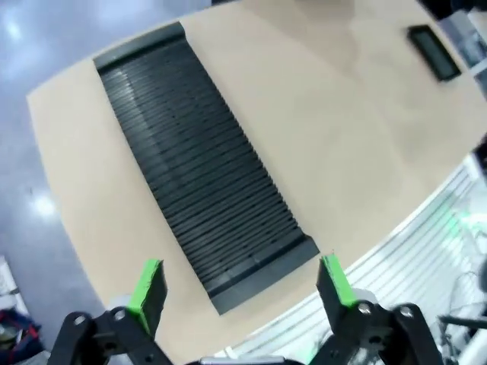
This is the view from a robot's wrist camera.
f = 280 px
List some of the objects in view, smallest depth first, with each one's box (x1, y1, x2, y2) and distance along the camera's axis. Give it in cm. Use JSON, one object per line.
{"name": "black ribbed plastic tray", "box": [95, 23, 319, 313], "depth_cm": 41.8}
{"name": "small black rectangular tray", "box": [407, 24, 461, 81], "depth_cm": 61.6}

